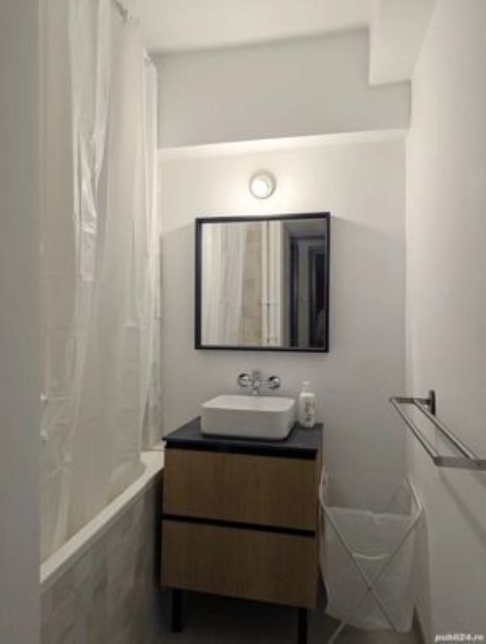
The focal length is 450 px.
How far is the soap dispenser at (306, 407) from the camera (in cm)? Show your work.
Edges: (306, 381), (306, 427)
Actual size ≈ 21.3 cm
Size in pixels = 427 − 381 = 46 px
Distance = focal length × actual size ÷ size in pixels = 450 × 21.3 ÷ 46 = 208.4 cm
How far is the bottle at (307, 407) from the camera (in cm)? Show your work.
Edges: (307, 381), (306, 427)
Actual size ≈ 21.3 cm
Size in pixels = √((307 − 306)² + (427 − 381)²) = 46 px
Distance = focal length × actual size ÷ size in pixels = 450 × 21.3 ÷ 46 = 208.4 cm
